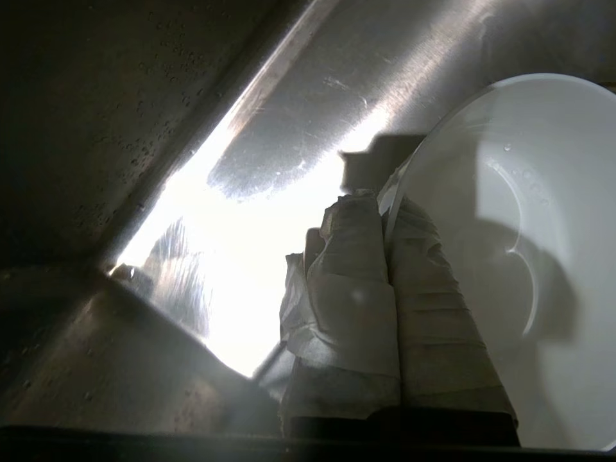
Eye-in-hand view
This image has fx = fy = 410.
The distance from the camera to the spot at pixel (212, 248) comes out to 282 millimeters.
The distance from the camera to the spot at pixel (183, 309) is 282 millimeters.
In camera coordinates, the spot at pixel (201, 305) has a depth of 284 millimeters.
